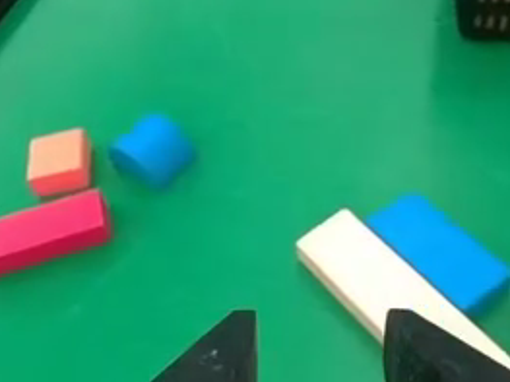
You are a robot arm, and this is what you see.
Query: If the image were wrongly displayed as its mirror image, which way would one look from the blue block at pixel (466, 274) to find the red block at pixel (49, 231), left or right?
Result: Right
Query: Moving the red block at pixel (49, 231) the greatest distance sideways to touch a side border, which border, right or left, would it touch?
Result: Right
